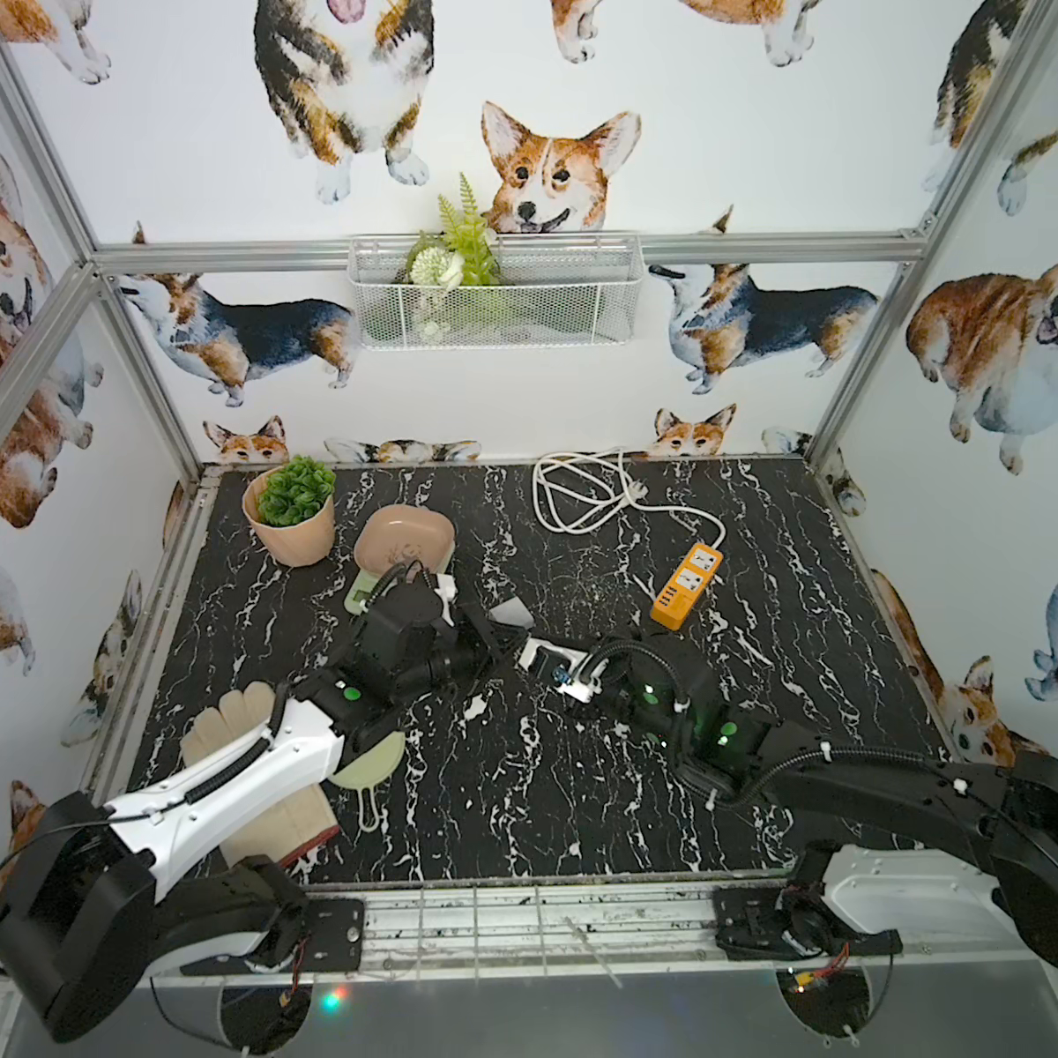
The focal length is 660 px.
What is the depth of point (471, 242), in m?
0.831
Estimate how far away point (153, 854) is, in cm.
42.9
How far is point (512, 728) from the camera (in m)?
0.915
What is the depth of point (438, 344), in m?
0.934
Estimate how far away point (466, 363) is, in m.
1.118
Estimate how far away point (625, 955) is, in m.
0.750
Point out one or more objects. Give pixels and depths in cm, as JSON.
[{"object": "artificial fern with flower", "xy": [455, 262], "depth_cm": 83.2}, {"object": "aluminium frame post", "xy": [1025, 24], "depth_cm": 75.9}]
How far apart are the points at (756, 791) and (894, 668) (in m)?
0.527
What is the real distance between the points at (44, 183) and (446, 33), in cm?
53.9
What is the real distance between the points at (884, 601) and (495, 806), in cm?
74.3
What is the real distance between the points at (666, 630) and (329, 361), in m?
0.699
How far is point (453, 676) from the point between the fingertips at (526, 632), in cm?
12.9
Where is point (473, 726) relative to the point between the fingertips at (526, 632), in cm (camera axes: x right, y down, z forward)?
-6.4, 15.5, 13.7
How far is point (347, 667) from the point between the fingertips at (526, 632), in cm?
23.0
